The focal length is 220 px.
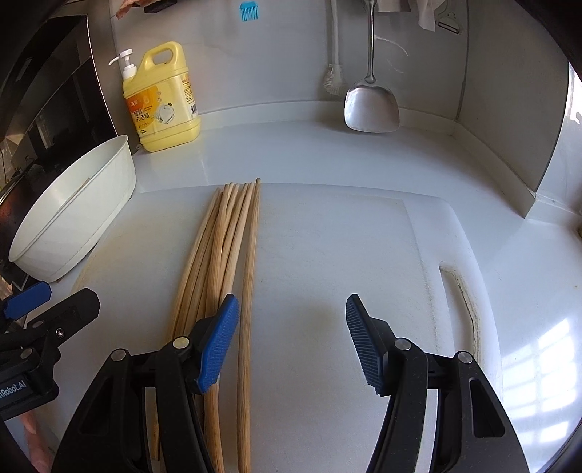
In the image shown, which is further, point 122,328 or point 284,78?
point 284,78

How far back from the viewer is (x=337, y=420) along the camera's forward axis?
9.0 centimetres

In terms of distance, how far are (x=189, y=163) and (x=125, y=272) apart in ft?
0.67

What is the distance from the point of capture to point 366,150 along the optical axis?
28.4cm

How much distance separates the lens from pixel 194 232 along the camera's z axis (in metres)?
0.18

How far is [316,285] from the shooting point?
145 millimetres

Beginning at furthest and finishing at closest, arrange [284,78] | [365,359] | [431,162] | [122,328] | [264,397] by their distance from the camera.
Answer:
[284,78]
[431,162]
[122,328]
[264,397]
[365,359]

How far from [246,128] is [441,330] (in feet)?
1.40

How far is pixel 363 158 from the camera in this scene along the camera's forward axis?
269 mm

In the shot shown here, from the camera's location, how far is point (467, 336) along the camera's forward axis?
110mm

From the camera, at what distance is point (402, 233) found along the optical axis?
16.8 cm

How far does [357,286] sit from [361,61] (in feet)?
1.31

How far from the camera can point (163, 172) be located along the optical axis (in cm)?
29.6

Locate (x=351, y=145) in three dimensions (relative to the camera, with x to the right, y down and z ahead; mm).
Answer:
(86, -150, 295)

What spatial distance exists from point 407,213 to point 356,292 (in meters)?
0.10

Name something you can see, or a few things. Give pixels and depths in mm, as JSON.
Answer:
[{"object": "cutting board", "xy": [327, 237], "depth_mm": 171}]

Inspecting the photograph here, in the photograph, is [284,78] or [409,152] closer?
[409,152]

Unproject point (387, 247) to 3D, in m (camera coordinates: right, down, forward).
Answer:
(0.073, 0.000, 0.160)
